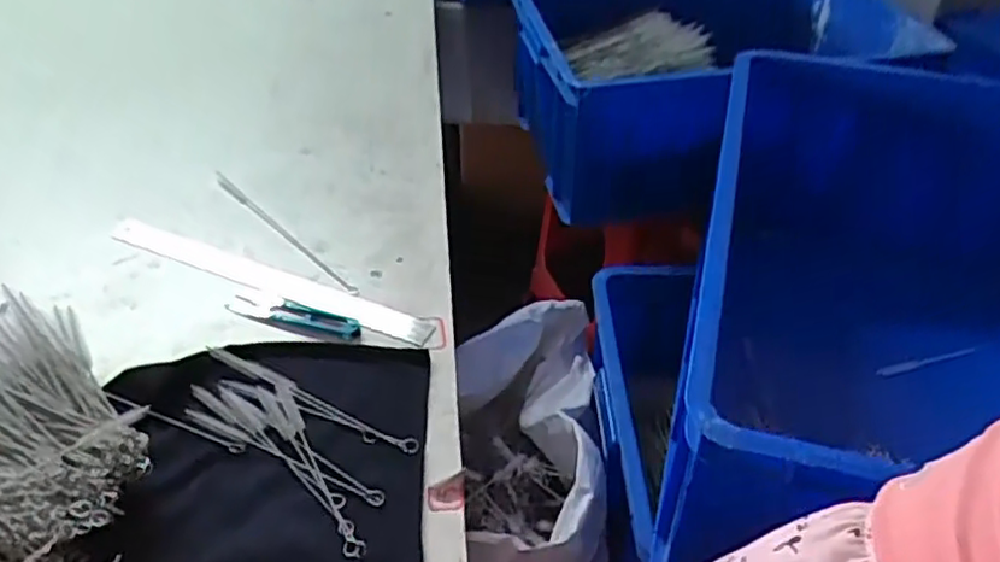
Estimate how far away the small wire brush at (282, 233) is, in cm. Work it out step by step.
Opposite edges: (215, 175), (356, 295)
Actual size parallel to the image plane ≈ 18.2 cm
Apparent size = √((356 − 215)² + (295 − 175)²) = 185 px
Focal length ≈ 800 px
Depth = focal length × actual size ÷ apparent size = 800 × 18.2 ÷ 185 = 78.7 cm
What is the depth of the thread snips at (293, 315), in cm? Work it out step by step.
Opposite edges: (235, 297), (361, 334)
Actual size parallel to the image plane ≈ 11.1 cm
Apparent size = √((361 − 235)² + (334 − 297)²) = 131 px
Depth = focal length × actual size ÷ apparent size = 800 × 11.1 ÷ 131 = 67.8 cm
